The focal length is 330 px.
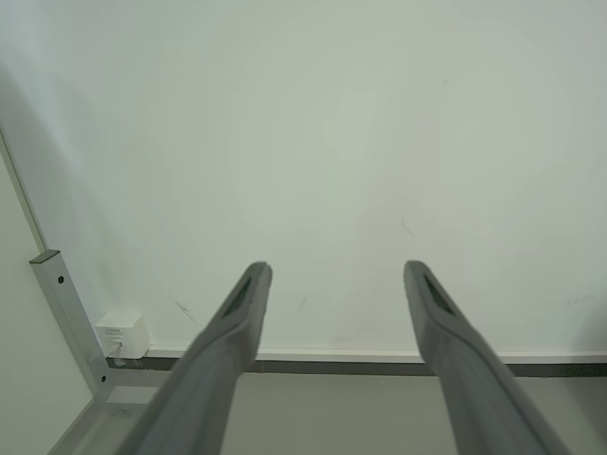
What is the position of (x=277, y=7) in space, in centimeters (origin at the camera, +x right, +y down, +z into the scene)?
(-3.8, -33.2, 50.8)

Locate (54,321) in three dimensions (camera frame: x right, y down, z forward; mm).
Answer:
(-428, 163, 576)

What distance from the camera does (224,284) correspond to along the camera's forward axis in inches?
27.66

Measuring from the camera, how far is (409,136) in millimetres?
547

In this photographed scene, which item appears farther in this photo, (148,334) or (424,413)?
(148,334)

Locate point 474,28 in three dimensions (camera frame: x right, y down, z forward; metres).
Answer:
(0.255, -0.298, 0.478)

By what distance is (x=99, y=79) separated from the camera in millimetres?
585

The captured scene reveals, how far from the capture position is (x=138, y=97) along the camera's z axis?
586mm

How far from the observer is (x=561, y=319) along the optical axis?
636 mm

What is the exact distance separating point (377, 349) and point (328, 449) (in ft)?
0.75

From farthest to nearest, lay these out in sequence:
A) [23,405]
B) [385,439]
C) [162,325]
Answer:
[162,325] > [385,439] > [23,405]

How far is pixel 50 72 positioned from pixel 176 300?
0.48 m

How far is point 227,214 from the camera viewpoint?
2.110ft

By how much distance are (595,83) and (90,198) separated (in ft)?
2.99

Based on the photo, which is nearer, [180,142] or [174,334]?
[180,142]

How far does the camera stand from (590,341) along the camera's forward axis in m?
0.65

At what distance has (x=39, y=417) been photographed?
1.734 feet

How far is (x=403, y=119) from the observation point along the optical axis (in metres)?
0.54

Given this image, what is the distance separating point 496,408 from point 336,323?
0.68 metres

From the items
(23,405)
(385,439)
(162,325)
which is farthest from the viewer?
(162,325)

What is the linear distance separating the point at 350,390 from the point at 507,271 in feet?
1.38

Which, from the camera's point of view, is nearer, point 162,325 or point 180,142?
point 180,142

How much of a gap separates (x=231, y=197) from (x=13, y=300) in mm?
368
